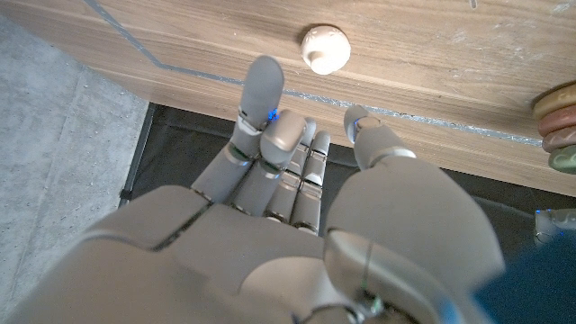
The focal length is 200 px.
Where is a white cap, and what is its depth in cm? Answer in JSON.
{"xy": [327, 49], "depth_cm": 19.4}
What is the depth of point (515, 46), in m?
0.166
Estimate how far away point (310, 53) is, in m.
0.202
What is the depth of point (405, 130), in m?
0.378
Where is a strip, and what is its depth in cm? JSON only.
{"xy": [528, 140], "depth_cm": 31.3}
